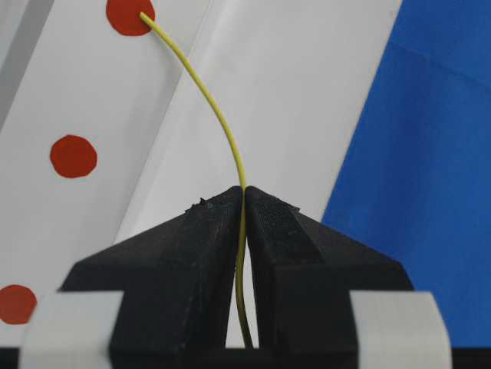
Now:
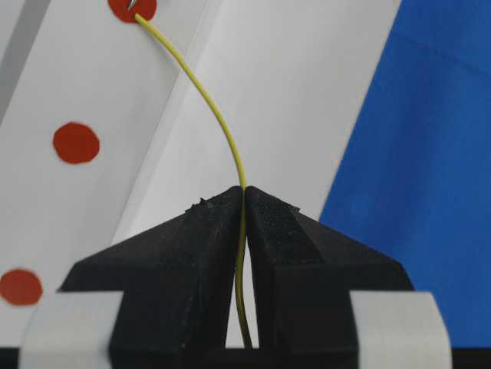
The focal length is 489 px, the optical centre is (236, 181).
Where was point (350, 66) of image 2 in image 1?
[350, 71]
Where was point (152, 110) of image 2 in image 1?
[150, 120]
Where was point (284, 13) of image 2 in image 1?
[282, 18]
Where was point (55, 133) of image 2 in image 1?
[53, 146]
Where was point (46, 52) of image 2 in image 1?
[41, 62]
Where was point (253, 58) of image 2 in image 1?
[252, 65]
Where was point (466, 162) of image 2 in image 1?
[466, 166]
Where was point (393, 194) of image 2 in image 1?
[393, 200]
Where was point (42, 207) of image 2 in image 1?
[40, 220]
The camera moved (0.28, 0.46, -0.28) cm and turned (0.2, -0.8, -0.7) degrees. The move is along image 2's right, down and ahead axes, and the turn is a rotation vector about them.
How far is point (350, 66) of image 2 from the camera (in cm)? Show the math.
Same point in image 1: (350, 71)
Lens distortion: small
Without the rotation = (350, 71) rotated by (-0.2, 0.8, 0.7) degrees = (358, 74)
Shift in x = 358 − 350 = 8 px, too small to triangulate
Depth ≈ 23.4 cm
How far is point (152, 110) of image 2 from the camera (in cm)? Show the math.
Same point in image 1: (150, 120)
Lens distortion: small
Without the rotation = (150, 120) rotated by (-0.2, 0.8, 0.7) degrees = (158, 121)
Shift in y = 121 − 110 = 11 px
Pixels from centre = 121 − 181 = -60 px
Depth = (focal length × move down − pixels from centre × move ahead) ÷ shift = (489 × 0.46 − (-60) × (-0.28)) ÷ 11 = (224.94 − 16.8) ÷ 11 = 208.14 ÷ 11 = 18.9 cm
